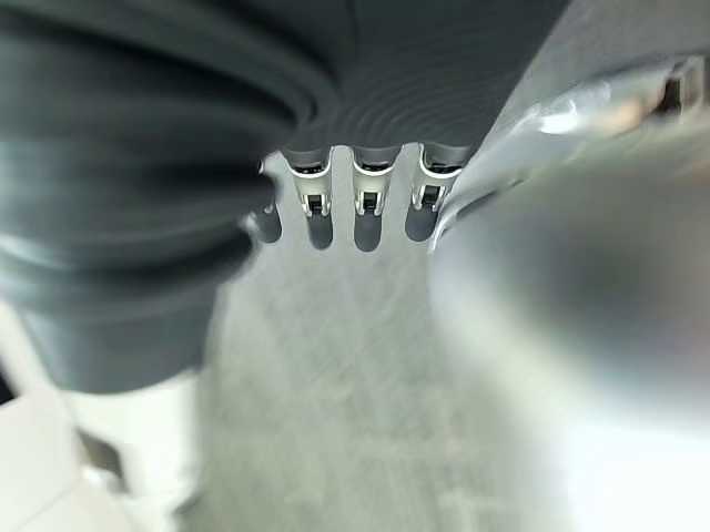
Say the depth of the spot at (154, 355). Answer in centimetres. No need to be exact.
6 cm.

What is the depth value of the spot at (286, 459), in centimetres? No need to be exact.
98 cm.

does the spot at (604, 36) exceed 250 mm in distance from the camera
Yes.

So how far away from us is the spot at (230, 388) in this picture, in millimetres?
971 mm.

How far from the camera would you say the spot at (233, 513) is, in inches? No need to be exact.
47 in.

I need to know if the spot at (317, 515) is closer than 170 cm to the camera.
Yes.

